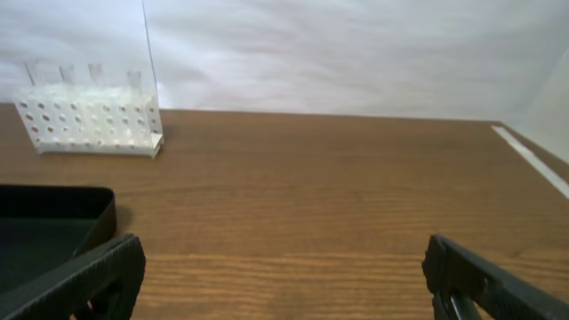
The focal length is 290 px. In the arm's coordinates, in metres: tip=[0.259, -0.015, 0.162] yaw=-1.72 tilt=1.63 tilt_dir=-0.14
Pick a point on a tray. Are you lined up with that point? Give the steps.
Tray: at (53, 218)
Going straight down, the gripper lands: below the image
Offset right in the image: about -0.265 m
Offset up in the image: about 0.160 m
Image right, in the arm's axes = (cos(yaw), sin(yaw)) = (cos(-1.72), sin(-1.72)) = (-0.149, -0.989)
Image up, in the arm's axes = (-sin(yaw), cos(yaw)) = (0.989, -0.149)
Move = offset right * image right + offset up * image up = -0.265 * (-0.149, -0.989) + 0.160 * (0.989, -0.149) = (0.198, 0.238) m
Goal = tip + move = (0.259, -0.015) + (0.198, 0.238) = (0.457, 0.223) m
Length of the move = sqrt(0.198^2 + 0.238^2) = 0.310 m
Lined up (within 0.02 m)? 0.310 >= 0.02, so no
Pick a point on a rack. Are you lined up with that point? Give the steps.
Rack: at (89, 125)
Going straight down, the gripper lands: below the image
Offset right in the image: about -0.305 m
Offset up in the image: about 0.305 m
Image right, in the arm's axes = (cos(yaw), sin(yaw)) = (cos(-1.72), sin(-1.72)) = (-0.149, -0.989)
Image up, in the arm's axes = (-sin(yaw), cos(yaw)) = (0.989, -0.149)
Move = offset right * image right + offset up * image up = -0.305 * (-0.149, -0.989) + 0.305 * (0.989, -0.149) = (0.347, 0.256) m
Goal = tip + move = (0.259, -0.015) + (0.347, 0.256) = (0.606, 0.241) m
Length of the move = sqrt(0.347^2 + 0.256^2) = 0.431 m
Lined up (within 0.02 m)? 0.431 >= 0.02, so no
